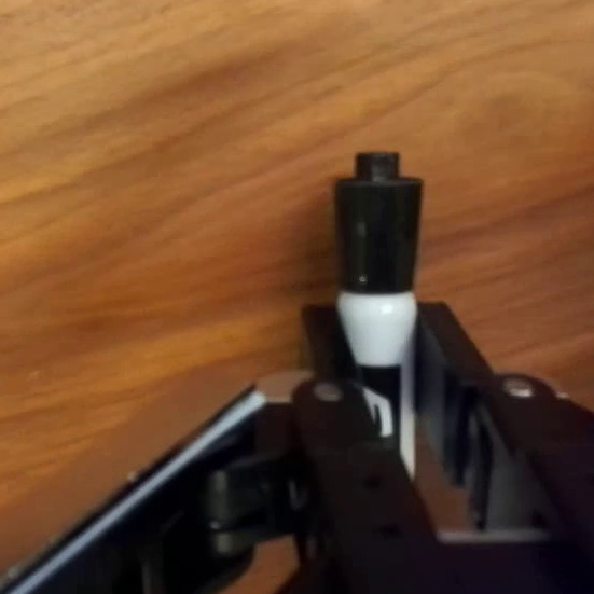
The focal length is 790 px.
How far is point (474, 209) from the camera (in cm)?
18.1
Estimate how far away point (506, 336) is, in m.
0.187
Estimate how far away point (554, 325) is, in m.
0.186
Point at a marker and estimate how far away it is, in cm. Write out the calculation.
Location: (375, 196)
Edge pixels: (338, 311), (416, 313)
Size in pixels = sqrt((416 - 338)**2 + (313 - 311)**2) = 78 px
Actual size ~ 1.6 cm
Distance = focal length * actual size / size in pixels = 790 * 1.6 / 78 = 16.2 cm
